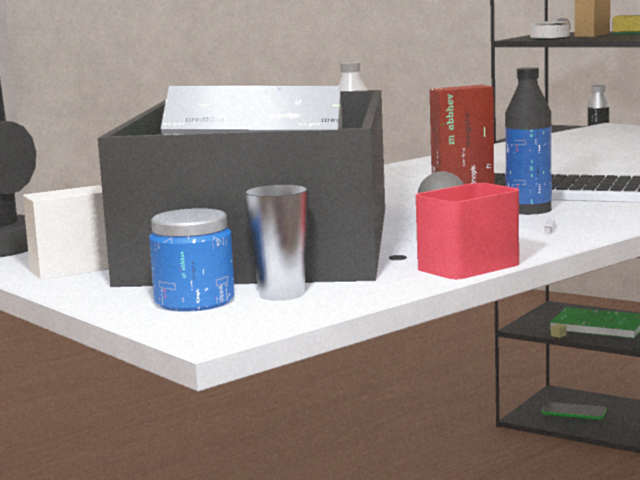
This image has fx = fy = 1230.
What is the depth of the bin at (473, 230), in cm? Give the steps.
Physical size ≈ 11.5 cm
Opposite edges: (417, 232), (518, 230)
Size in the image = sqrt((518 - 417)^2 + (232 - 230)^2) = 101 px
Depth = focal length * physical size / size in the image = 1230 * 11.5 / 101 = 140.0 cm
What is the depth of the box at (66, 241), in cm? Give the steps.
Physical size ≈ 10.0 cm
Opposite edges: (62, 190), (70, 274)
Size in the image = sqrt((70 - 62)^2 + (274 - 190)^2) = 84 px
Depth = focal length * physical size / size in the image = 1230 * 10.0 / 84 = 146.4 cm
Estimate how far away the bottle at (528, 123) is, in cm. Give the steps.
Physical size ≈ 19.8 cm
Opposite edges: (528, 67), (528, 214)
Size in the image = 214 - 67 = 147 px
Depth = focal length * physical size / size in the image = 1230 * 19.8 / 147 = 165.7 cm
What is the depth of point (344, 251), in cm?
135.3
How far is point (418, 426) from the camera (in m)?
2.925
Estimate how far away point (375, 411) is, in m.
3.035
